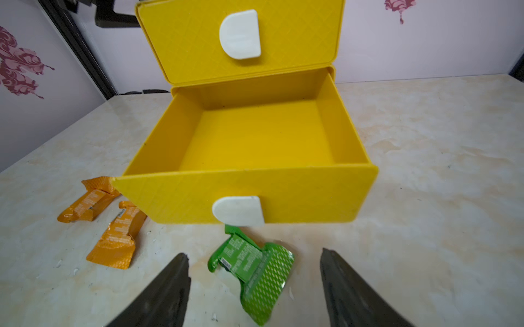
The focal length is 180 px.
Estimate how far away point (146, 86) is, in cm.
68.6
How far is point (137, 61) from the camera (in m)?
0.638
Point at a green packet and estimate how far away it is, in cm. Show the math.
Pixel: (261, 267)
Edges: (210, 257), (281, 290)
Size in pixels = √((281 - 210)² + (290 - 257)²) = 78 px
Real size ≈ 8.3 cm
Distance from the camera = focal length × real size / size in pixels = 180 × 8.3 / 78 = 19.2 cm
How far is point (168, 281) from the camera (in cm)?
7.9
